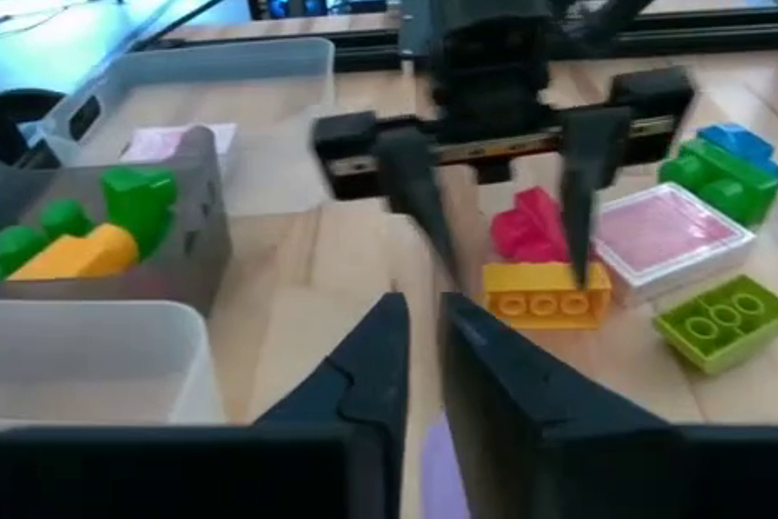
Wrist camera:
(1) Along whichever side is longest, how long is the yellow brick @ (536, 301) (m)?
Solution: 0.063
(2) Along the viewing direction, how far away is the yellow brick @ (536, 301) (m)?
Solution: 0.284
